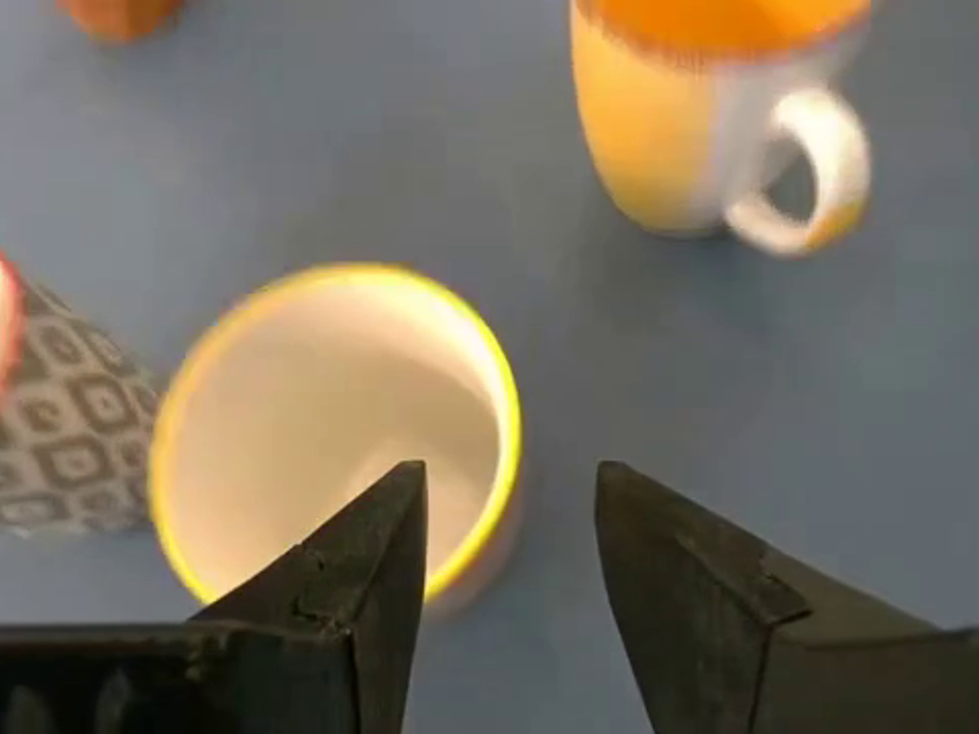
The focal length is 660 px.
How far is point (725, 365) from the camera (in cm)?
24.3
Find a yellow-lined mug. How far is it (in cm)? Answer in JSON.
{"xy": [702, 72], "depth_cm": 16.8}
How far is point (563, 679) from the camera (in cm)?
21.7
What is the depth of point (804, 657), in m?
0.05
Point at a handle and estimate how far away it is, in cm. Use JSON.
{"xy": [816, 119], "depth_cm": 17.6}
